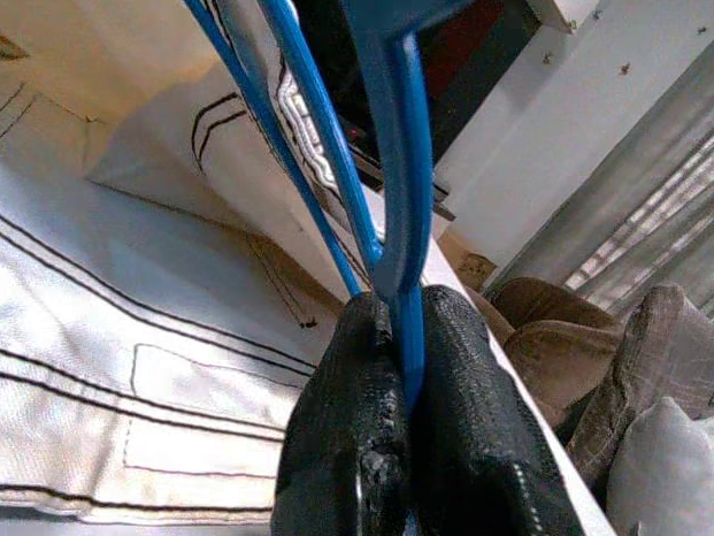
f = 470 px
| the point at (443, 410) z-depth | 0.06 metres |
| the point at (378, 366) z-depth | 0.06 metres |
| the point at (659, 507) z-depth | 0.67 metres |
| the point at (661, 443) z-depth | 0.69 metres |
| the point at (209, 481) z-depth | 0.13 metres |
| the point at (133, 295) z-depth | 0.17 metres |
